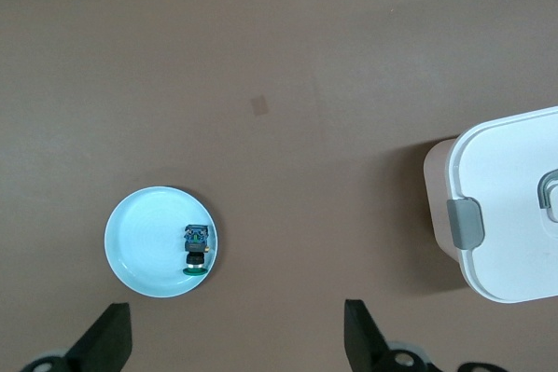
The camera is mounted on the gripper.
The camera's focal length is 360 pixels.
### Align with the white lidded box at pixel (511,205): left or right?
right

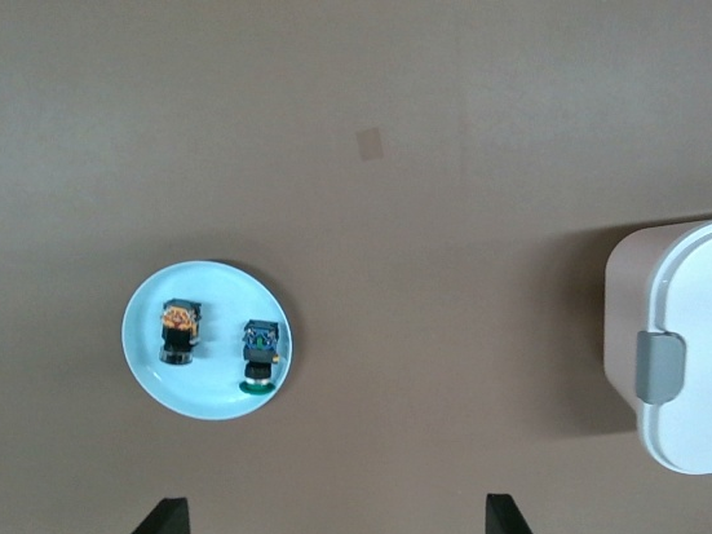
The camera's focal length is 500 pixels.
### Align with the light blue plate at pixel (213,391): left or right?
left

